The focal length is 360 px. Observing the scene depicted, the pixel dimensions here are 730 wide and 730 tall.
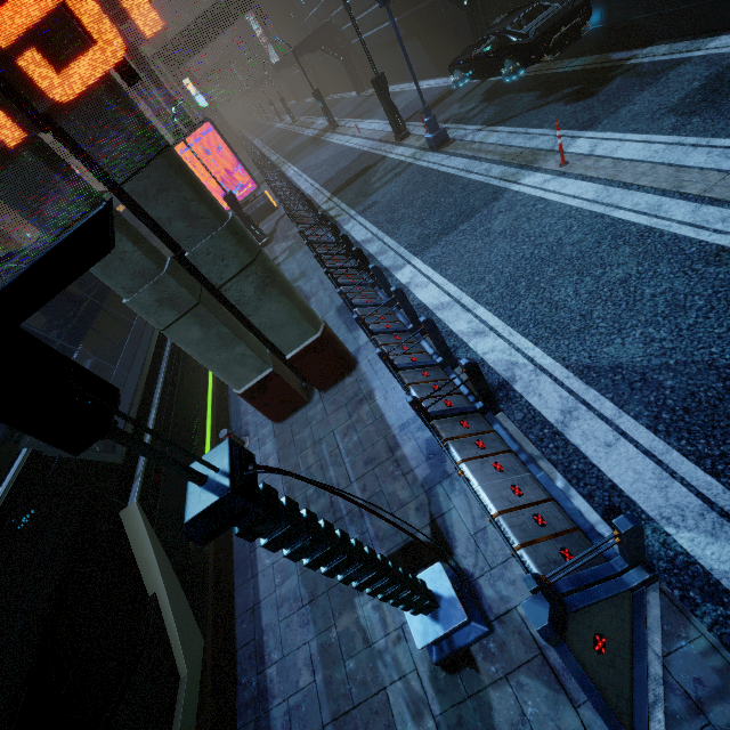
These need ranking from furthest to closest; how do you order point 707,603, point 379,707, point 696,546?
point 379,707 > point 696,546 > point 707,603

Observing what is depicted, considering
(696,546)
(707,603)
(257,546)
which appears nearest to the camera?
(707,603)

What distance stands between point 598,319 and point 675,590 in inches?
139

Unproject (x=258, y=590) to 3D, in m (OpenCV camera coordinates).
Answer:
(-1.62, 3.41, 5.53)

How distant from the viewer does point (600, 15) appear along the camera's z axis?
1063 centimetres

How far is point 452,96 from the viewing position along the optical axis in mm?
16234

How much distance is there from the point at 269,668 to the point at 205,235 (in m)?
6.00

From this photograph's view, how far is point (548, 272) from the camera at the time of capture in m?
6.59

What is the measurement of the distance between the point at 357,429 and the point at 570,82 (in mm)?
12353

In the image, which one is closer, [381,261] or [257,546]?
[257,546]

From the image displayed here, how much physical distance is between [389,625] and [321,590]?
1138 mm

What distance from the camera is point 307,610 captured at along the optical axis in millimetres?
4941

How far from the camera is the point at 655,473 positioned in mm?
3930

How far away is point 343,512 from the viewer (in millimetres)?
5613

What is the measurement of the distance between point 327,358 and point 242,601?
4224mm

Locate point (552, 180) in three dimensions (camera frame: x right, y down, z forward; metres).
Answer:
(4.27, -4.19, 8.30)

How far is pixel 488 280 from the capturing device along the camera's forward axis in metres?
7.28

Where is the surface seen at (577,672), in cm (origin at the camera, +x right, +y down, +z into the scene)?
(164, 237, 281)

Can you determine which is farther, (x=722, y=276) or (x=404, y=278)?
(x=404, y=278)

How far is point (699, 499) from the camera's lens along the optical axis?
3619 mm

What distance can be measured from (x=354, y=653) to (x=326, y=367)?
4.53m

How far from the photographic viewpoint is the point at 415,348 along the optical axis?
6.51m

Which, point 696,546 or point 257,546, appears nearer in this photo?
point 696,546
